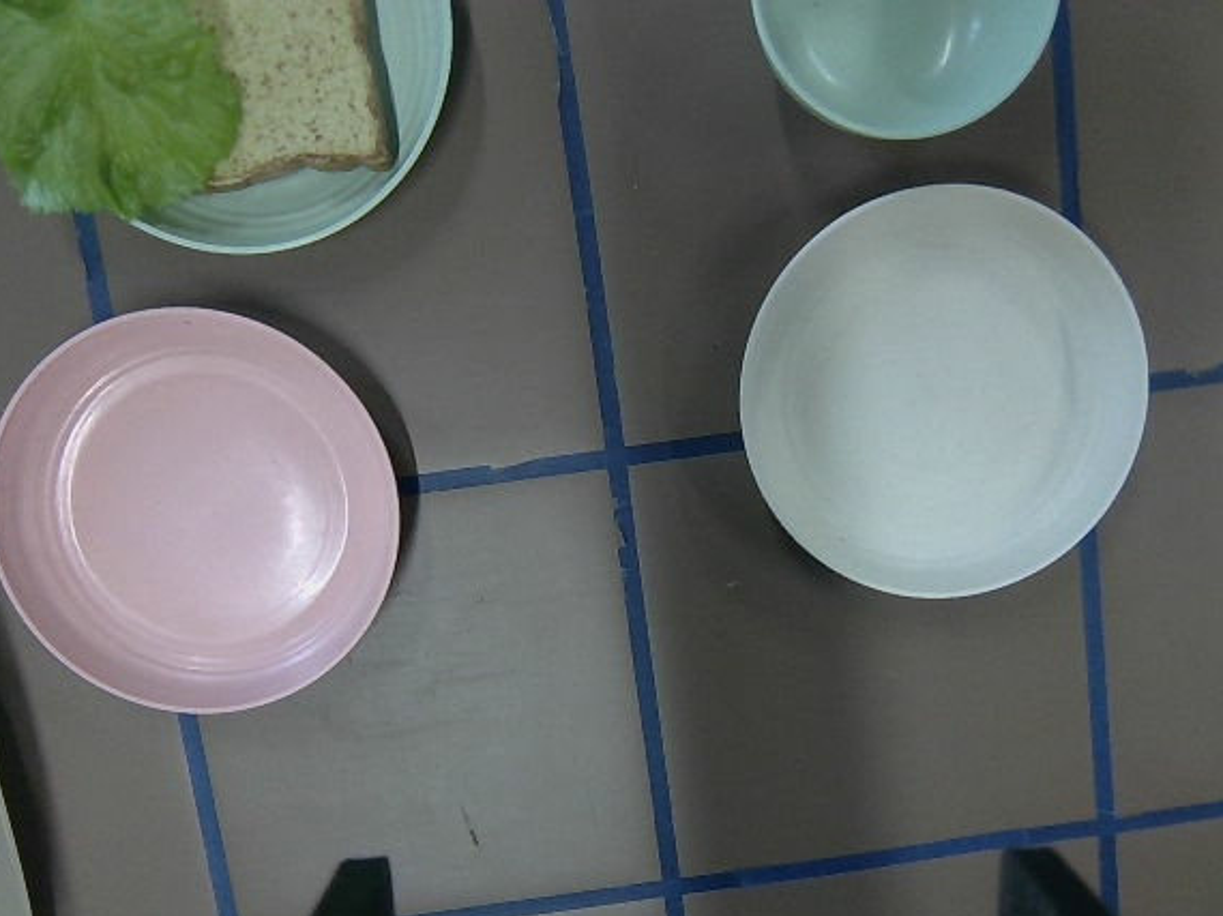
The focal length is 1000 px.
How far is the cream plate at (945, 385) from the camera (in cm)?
48.3
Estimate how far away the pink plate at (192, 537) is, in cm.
49.3
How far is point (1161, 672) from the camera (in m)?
0.546
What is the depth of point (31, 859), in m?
0.534
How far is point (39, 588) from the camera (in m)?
0.492
